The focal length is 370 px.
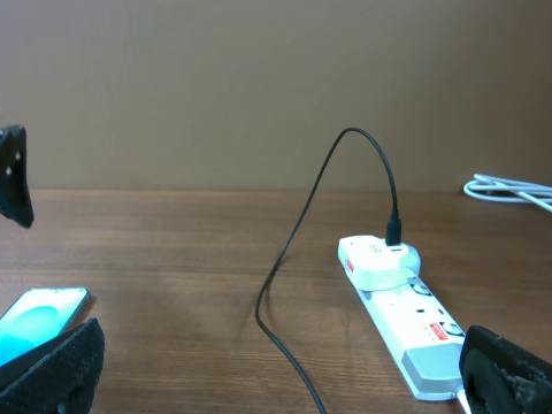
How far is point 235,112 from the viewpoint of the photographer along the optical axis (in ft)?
1.96

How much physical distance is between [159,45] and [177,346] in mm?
435

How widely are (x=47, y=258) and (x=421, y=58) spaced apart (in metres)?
0.58

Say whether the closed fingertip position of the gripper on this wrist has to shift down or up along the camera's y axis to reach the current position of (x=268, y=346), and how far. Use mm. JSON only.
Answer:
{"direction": "down", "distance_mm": 90}

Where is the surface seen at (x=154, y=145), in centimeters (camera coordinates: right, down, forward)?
(-20.1, -10.2, 62.3)

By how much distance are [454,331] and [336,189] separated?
1.195 feet

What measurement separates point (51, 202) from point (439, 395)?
60.6cm

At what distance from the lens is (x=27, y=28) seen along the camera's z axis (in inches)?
21.57

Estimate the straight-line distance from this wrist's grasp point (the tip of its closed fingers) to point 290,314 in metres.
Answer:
0.28

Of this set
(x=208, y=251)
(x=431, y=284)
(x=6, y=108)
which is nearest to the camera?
(x=431, y=284)

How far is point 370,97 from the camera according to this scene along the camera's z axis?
58.1 cm

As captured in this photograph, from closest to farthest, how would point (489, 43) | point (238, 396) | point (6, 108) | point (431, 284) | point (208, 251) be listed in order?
point (238, 396), point (431, 284), point (208, 251), point (489, 43), point (6, 108)

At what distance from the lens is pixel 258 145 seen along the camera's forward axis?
61.9cm

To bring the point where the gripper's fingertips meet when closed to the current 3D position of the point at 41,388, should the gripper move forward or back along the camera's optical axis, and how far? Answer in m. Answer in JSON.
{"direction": "back", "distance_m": 0.023}

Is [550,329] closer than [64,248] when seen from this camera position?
Yes

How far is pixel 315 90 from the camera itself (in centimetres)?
57.9

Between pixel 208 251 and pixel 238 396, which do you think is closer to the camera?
pixel 238 396

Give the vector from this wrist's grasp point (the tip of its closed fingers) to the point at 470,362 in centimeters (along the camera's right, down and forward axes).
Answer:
(4.6, 0.3, -0.5)

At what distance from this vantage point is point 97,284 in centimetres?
41.4

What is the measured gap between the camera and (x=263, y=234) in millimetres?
516

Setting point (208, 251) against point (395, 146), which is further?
point (395, 146)

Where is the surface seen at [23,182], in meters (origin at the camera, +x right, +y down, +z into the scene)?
(-0.201, -0.020, 0.299)

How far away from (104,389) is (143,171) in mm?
415

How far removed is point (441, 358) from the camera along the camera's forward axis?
290 mm

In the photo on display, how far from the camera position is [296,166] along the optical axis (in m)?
0.63

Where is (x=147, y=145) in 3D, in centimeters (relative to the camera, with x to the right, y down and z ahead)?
(-21.3, -10.2, 62.3)

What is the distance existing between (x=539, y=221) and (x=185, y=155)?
563 mm
